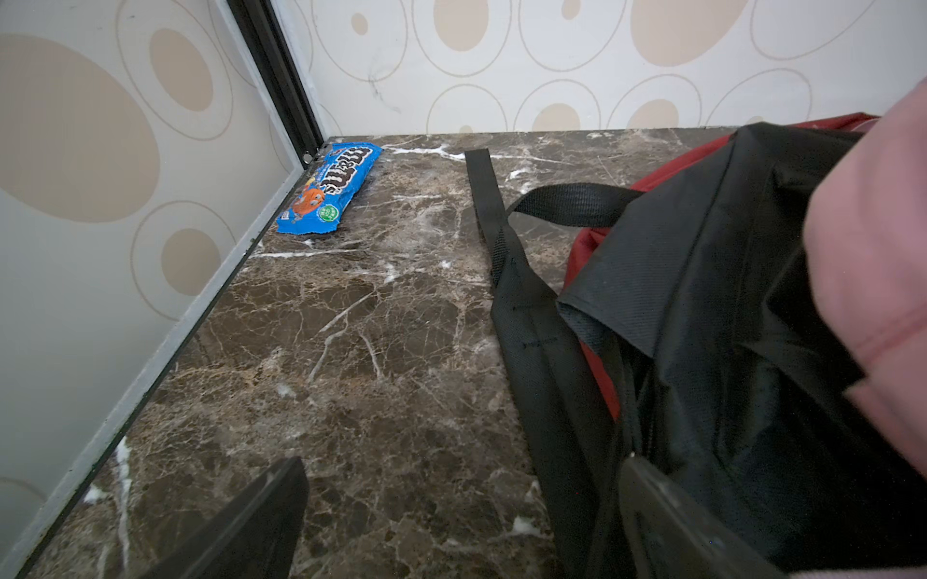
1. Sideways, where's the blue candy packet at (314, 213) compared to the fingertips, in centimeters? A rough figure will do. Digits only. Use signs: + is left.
13
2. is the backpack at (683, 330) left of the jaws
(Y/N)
N.
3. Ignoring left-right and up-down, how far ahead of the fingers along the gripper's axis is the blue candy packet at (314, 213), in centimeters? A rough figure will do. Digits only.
22
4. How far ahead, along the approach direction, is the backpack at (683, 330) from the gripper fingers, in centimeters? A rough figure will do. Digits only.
5
